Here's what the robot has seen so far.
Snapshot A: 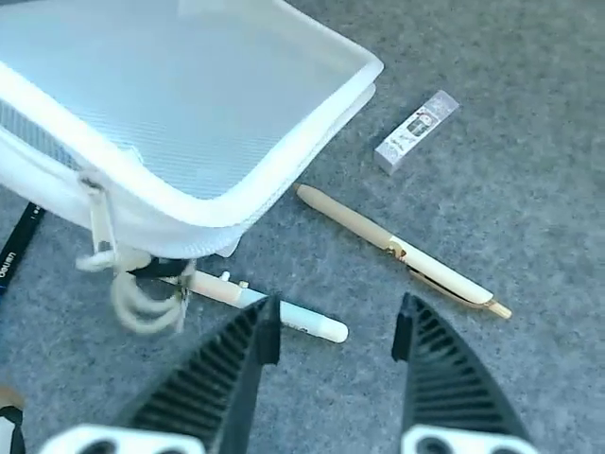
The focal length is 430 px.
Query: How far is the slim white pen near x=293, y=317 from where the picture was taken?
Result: 9.2 inches.
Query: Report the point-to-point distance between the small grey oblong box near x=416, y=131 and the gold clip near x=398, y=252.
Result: 3.0 inches.
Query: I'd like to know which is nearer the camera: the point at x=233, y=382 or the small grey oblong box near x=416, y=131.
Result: The point at x=233, y=382.
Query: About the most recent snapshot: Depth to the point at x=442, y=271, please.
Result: 9.4 inches.
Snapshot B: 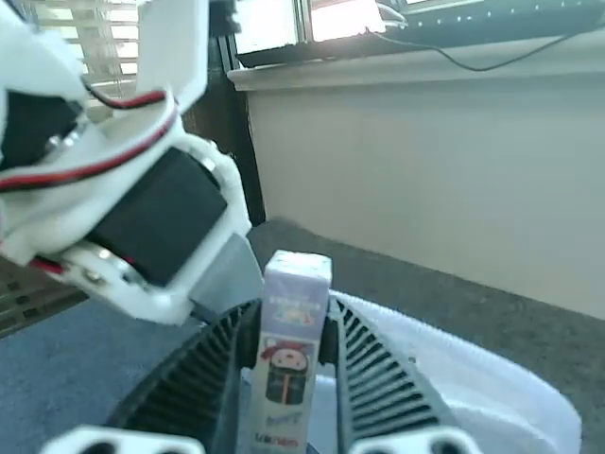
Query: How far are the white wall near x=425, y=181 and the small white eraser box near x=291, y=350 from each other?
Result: 16.3 inches.
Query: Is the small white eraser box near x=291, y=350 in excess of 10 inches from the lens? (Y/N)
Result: N.
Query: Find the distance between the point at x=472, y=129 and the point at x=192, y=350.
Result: 15.8 inches.
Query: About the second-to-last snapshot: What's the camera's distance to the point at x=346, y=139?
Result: 10.8 inches.
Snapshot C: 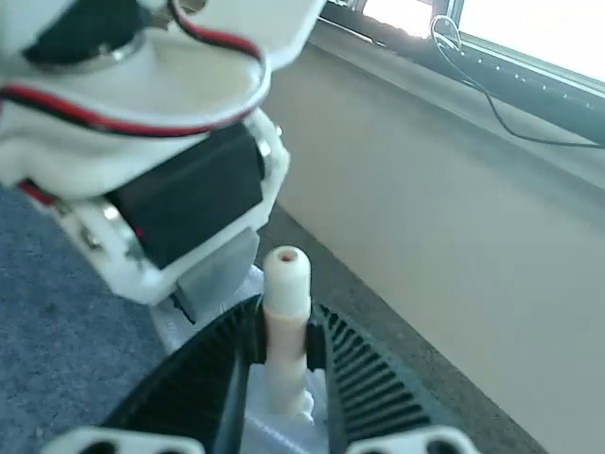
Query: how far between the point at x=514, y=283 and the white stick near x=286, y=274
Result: 14.9 inches.
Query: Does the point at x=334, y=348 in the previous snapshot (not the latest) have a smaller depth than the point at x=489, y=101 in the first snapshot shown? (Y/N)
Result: Y.
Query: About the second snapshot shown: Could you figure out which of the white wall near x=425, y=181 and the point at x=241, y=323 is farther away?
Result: The white wall near x=425, y=181.
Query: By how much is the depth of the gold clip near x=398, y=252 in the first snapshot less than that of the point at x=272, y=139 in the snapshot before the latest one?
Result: 16.8 inches.
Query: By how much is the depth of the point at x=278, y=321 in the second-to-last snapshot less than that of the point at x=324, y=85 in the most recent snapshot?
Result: 17.8 inches.
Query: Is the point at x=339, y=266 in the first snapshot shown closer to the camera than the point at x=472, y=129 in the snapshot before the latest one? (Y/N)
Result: Y.
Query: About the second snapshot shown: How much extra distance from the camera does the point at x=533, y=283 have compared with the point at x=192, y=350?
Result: 14.1 inches.
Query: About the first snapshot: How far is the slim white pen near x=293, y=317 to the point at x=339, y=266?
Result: 1.6 inches.
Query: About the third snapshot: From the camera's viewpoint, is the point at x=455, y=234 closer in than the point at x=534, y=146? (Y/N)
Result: N.
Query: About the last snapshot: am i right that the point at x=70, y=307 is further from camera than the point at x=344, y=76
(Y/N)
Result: N.
